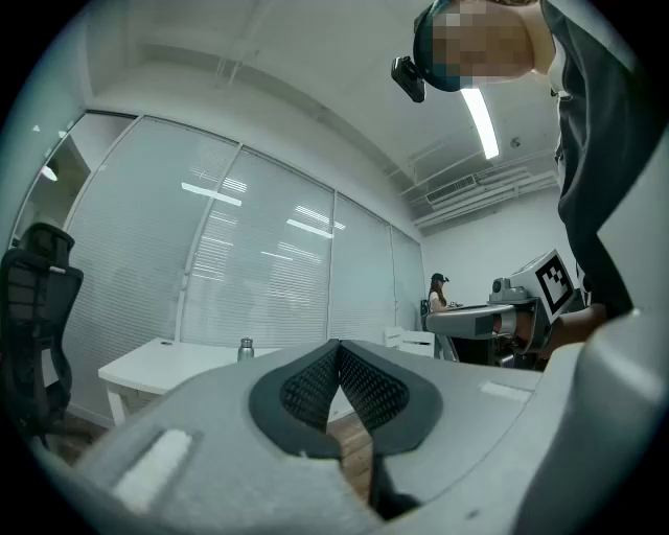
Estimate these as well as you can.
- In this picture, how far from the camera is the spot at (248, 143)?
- 1.16 meters
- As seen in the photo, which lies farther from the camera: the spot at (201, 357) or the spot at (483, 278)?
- the spot at (483, 278)
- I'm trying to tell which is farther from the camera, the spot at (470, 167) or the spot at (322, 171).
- the spot at (470, 167)
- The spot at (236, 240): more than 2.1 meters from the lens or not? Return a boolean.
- false
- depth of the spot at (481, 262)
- 2.26 meters
